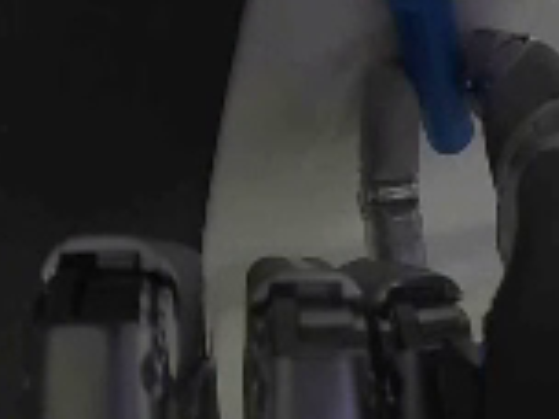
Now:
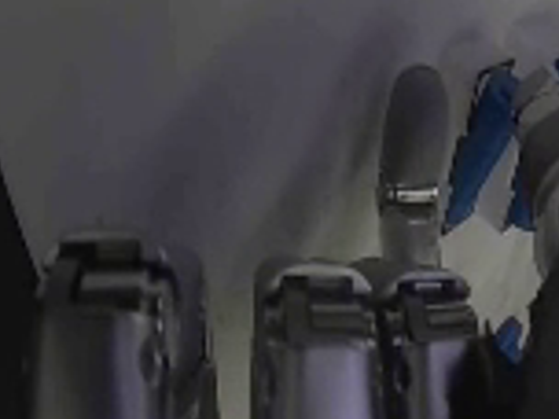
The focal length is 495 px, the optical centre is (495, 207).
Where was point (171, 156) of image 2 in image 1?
out of view
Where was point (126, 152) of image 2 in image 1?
out of view
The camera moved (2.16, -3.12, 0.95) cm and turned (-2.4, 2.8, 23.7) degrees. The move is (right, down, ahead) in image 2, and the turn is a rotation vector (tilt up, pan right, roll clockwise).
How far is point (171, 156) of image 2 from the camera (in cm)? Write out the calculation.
Same point in image 1: out of view, so can't triangulate
Depth by eye ≈ 8.5 cm
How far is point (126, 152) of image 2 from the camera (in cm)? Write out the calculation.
Same point in image 1: out of view, so can't triangulate
Depth by eye ≈ 7.6 cm
